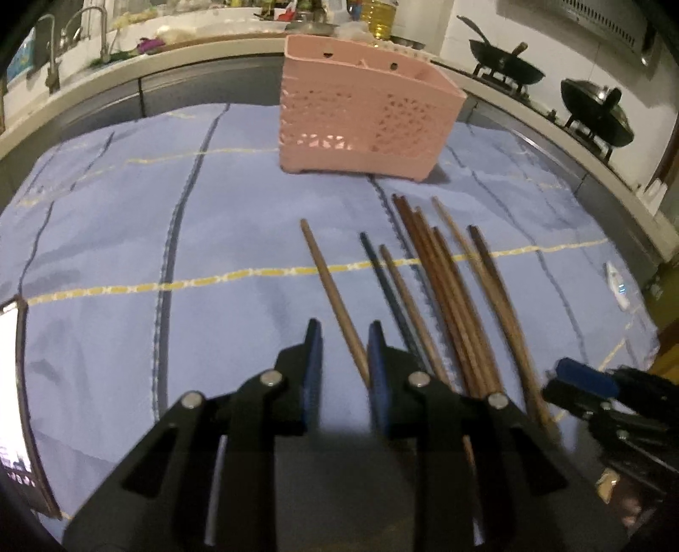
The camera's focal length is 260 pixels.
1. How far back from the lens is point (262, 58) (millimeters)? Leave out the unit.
459
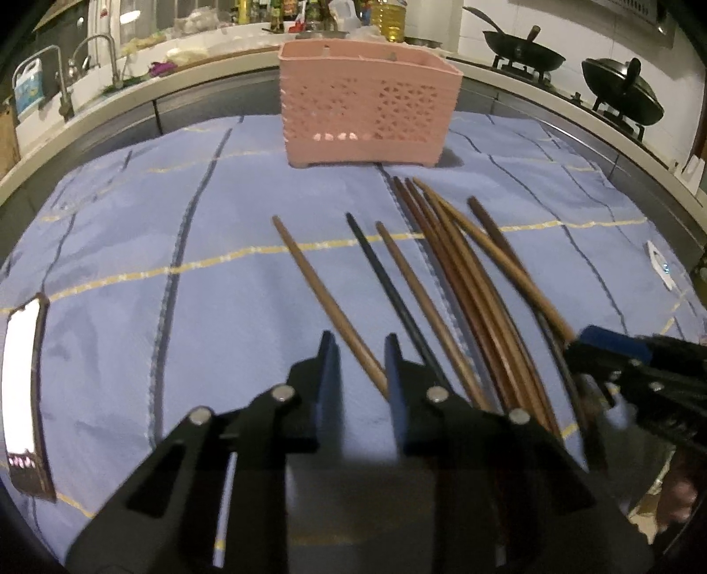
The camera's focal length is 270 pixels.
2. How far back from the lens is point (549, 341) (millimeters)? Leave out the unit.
135
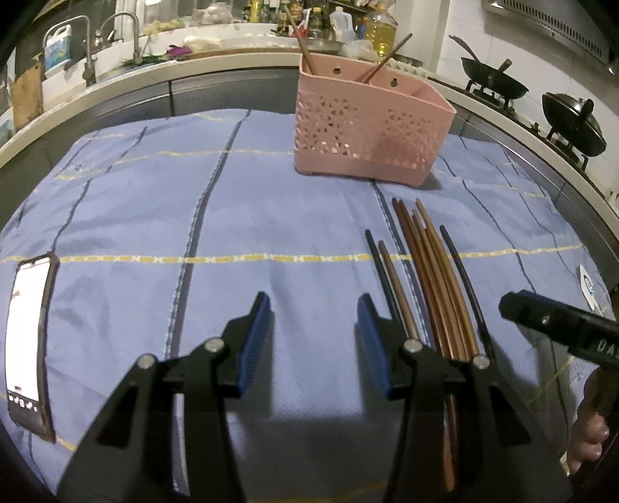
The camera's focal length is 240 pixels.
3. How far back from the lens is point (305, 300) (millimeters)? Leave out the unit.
145
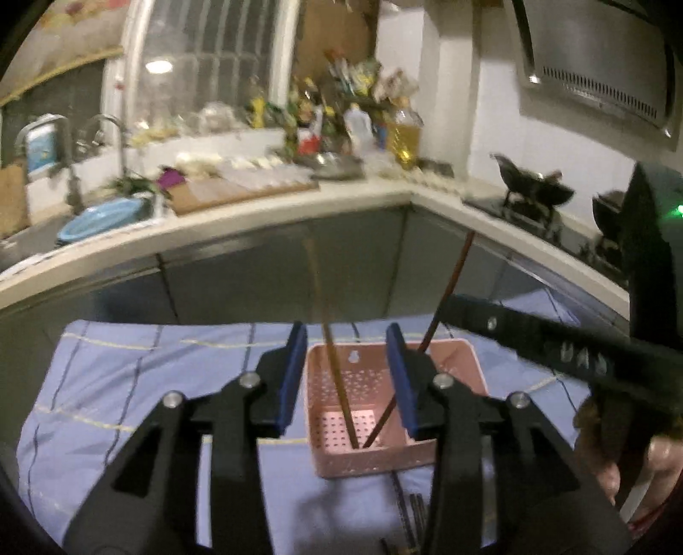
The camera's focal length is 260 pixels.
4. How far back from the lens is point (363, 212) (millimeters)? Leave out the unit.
735
